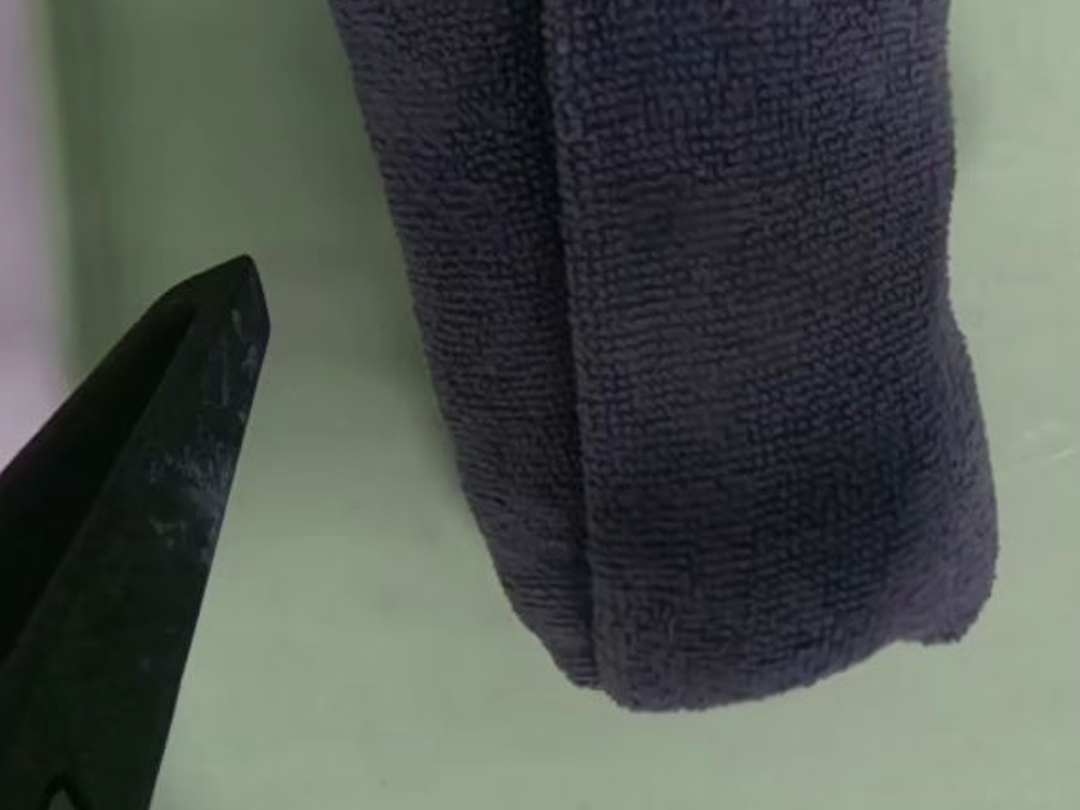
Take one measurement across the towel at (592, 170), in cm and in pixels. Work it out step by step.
Physical span: about 6.1 cm
Edges: (383, 184), (952, 148)
Apparent span = sqrt((952 - 383)^2 + (184 - 148)^2) = 570 px
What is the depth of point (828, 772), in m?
0.187
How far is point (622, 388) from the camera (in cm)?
12.2
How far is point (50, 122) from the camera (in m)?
0.153
